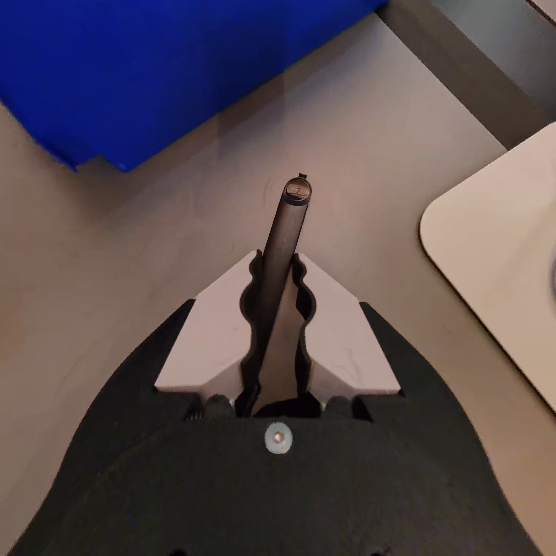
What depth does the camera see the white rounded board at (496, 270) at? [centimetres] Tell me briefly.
Its depth is about 15.2 cm.

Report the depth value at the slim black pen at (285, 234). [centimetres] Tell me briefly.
Around 15.0 cm.

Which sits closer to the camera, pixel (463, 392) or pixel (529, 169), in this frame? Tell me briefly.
Should be pixel (463, 392).

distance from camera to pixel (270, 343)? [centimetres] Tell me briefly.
Roughly 14.5 cm from the viewpoint.

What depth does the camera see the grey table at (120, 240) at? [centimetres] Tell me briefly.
I'd say 15.7 cm.

